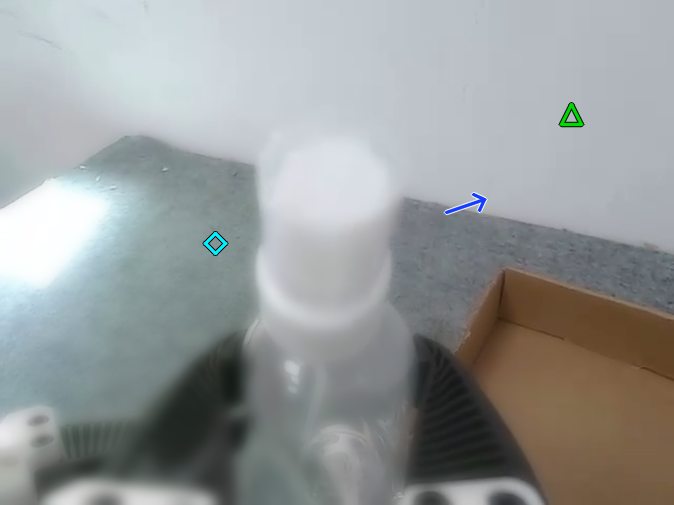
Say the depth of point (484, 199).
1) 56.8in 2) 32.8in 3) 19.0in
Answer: 3
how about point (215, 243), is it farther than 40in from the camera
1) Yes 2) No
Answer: 2
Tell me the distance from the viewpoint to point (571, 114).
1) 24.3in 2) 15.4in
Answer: 2
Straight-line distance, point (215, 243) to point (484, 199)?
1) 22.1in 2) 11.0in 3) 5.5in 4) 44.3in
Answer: 2
